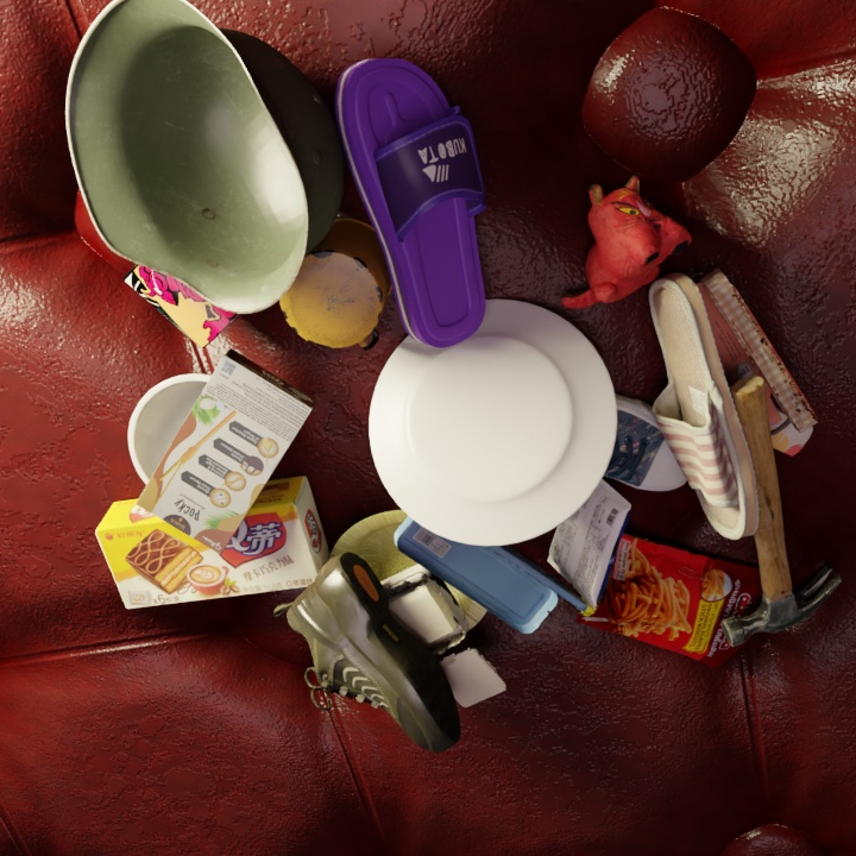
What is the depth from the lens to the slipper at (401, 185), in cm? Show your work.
Edge pixels: (377, 59), (470, 337)
Real span across the view ~ 26.0 cm
Span in pixels = sqrt((470 - 377)**2 + (337 - 59)**2) = 293 px
Focal length ~ 1090 px
Depth = focal length * real span / span in pixels = 1090 * 26.0 / 293 = 96.7 cm
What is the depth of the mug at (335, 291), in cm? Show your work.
Edge pixels: (339, 217), (339, 348)
Real span across the view ~ 12.4 cm
Span in pixels = 348 - 217 = 131 px
Depth = focal length * real span / span in pixels = 1090 * 12.4 / 131 = 103.2 cm
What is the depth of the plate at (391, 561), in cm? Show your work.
Edge pixels: (341, 534), (486, 613)
Real span across the view ~ 18.4 cm
Span in pixels = sqrt((486 - 341)**2 + (613 - 534)**2) = 165 px
Depth = focal length * real span / span in pixels = 1090 * 18.4 / 165 = 121.6 cm
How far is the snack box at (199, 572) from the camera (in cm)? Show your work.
Edge pixels: (105, 559), (323, 530)
Real span across the view ~ 24.2 cm
Span in pixels = sqrt((323 - 105)**2 + (559 - 530)**2) = 220 px
Depth = focal length * real span / span in pixels = 1090 * 24.2 / 220 = 119.9 cm
